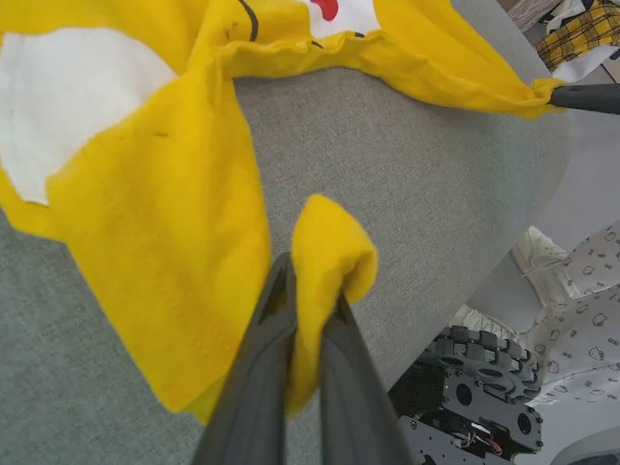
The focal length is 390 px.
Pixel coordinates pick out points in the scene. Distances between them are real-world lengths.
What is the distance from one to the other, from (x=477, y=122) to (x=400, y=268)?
167 millimetres

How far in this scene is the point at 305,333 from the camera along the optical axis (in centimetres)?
7.9

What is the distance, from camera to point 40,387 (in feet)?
0.410

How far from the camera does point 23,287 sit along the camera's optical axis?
128 mm

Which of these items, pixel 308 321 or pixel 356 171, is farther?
pixel 356 171

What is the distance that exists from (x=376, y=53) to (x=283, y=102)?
80mm

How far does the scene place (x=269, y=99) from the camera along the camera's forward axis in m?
0.200

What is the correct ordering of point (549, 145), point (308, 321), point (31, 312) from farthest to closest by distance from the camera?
point (549, 145)
point (31, 312)
point (308, 321)

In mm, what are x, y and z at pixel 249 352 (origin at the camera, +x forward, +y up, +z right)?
(73, -22, -11)

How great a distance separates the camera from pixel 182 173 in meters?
0.135

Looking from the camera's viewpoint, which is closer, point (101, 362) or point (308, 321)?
point (308, 321)

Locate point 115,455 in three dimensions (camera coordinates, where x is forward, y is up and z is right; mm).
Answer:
(131, -73, -64)

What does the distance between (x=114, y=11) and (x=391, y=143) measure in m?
0.166

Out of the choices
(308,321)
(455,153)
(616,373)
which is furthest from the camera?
(616,373)

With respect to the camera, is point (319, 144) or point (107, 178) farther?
point (319, 144)

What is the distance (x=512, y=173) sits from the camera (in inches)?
13.07

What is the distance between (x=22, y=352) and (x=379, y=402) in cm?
12.0

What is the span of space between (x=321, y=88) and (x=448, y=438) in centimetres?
49.6

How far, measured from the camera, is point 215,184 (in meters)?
0.138

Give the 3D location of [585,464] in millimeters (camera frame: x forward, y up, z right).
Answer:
(229, -137, 162)

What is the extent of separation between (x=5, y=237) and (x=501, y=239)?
30.9 centimetres

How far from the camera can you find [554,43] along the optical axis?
1135mm

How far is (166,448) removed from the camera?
0.457 ft
